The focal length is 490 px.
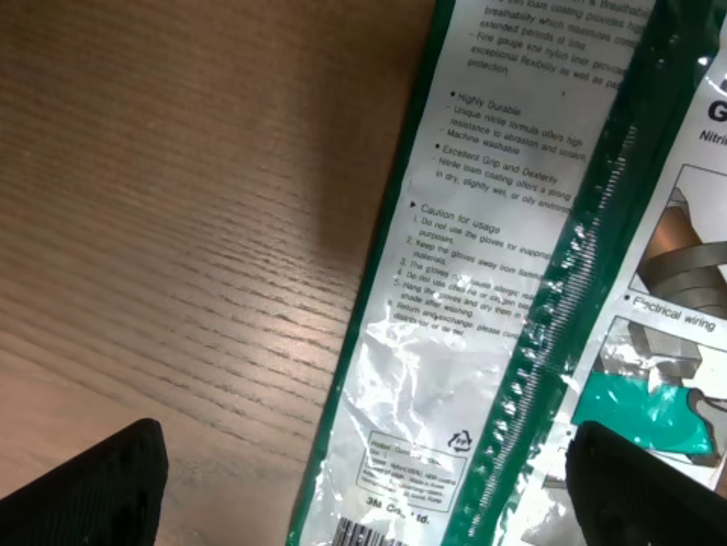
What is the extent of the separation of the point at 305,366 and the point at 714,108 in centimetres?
14.9

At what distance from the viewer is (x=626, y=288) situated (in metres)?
0.15

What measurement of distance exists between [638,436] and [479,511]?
5.8cm

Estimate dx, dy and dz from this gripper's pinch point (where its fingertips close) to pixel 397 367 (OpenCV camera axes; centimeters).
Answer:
(1.3, -0.2, 7.0)

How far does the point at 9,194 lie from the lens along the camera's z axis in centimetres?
17.3

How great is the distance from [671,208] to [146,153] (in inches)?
6.51

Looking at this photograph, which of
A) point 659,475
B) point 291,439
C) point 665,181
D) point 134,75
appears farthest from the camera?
point 291,439

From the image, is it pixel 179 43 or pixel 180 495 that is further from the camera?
pixel 180 495

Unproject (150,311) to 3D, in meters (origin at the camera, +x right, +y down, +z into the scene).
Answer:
(-0.078, 0.014, 0.179)

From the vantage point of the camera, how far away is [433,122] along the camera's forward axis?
150 mm

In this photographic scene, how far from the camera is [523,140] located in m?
0.15

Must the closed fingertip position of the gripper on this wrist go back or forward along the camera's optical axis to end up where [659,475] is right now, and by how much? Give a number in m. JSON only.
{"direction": "back", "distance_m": 0.026}

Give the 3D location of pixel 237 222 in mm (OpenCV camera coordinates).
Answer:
(-43, -17, 168)

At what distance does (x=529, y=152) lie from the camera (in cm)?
14.9

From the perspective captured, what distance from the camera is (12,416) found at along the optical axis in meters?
0.20

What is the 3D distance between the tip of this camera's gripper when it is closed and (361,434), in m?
0.08

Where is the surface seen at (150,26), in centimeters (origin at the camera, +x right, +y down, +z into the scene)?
(-6.8, -7.8, 15.6)

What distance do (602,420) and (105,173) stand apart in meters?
0.18

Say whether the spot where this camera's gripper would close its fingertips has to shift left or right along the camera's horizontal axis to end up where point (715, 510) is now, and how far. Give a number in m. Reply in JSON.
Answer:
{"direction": "right", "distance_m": 0.045}

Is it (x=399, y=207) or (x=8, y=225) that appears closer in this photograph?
(x=399, y=207)

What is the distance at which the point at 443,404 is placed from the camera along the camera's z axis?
16.5cm

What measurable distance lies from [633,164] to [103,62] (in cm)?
16.8

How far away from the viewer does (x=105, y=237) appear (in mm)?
174

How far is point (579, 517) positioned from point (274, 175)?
0.417ft

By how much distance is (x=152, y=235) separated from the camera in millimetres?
172

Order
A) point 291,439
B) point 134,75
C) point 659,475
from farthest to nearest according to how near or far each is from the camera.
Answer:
point 291,439, point 134,75, point 659,475

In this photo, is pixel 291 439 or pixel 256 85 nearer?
pixel 256 85
